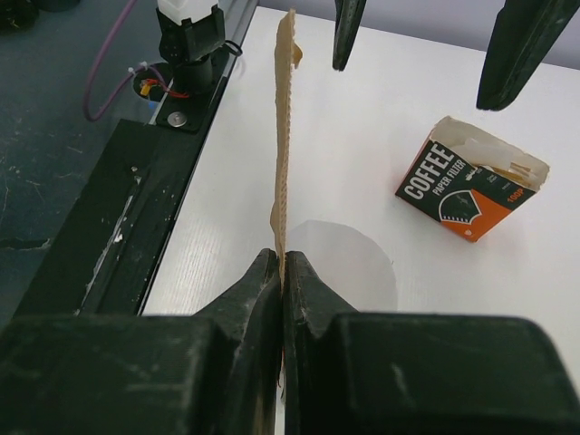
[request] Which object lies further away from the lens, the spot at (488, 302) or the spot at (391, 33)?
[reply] the spot at (391, 33)
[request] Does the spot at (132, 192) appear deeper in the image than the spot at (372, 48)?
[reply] no
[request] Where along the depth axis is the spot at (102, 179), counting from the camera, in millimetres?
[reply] about 502 mm
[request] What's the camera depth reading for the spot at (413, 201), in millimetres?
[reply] about 519 mm
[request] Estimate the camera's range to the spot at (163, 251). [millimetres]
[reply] about 466 mm
